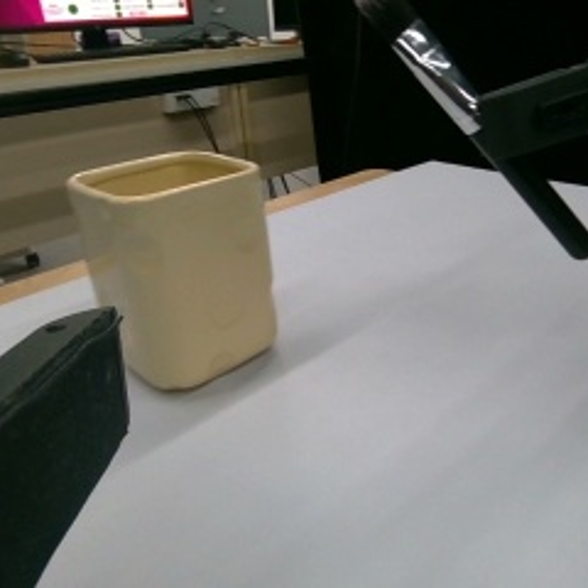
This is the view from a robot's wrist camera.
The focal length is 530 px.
**What's the camera depth reading for the brush @ [567, 229]? Answer in a sentence.**
It's roughly 214 millimetres from the lens.

**For a two-finger grasp, how wide is the cup @ [167, 207]? Tell me briefly.**
Roughly 95 millimetres.

**Report the depth value at the cup @ [167, 207]. Tell me briefly.**
237 millimetres from the camera.

**What is the true 3D distance from the brush @ [567, 229] to the cup @ [167, 207]? Tell me briefly.**
170 millimetres or so.

